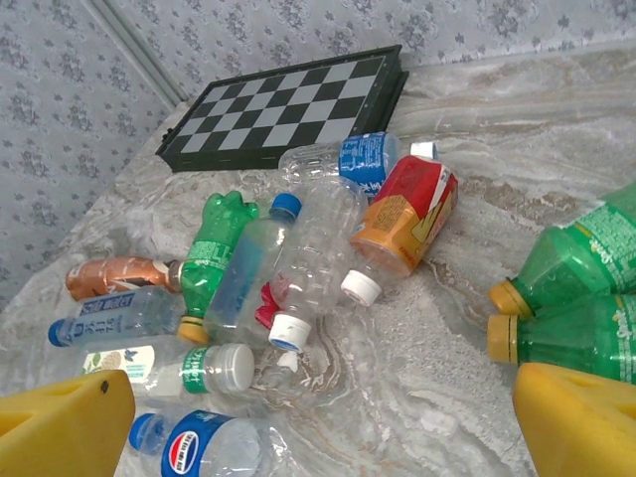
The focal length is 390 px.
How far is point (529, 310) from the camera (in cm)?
25.7
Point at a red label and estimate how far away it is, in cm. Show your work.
Pixel: (402, 214)
Opposite edges: (376, 262), (439, 163)
Apparent size = √((439 − 376)² + (262 − 163)²) = 117 px
Actual size ≈ 9.8 cm
Distance from the camera = focal length × actual size / apparent size = 390 × 9.8 / 117 = 32.7 cm
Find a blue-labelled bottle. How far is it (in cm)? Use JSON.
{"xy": [204, 452], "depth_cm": 25.4}
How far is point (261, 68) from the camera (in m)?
0.69
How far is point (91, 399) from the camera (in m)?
0.08
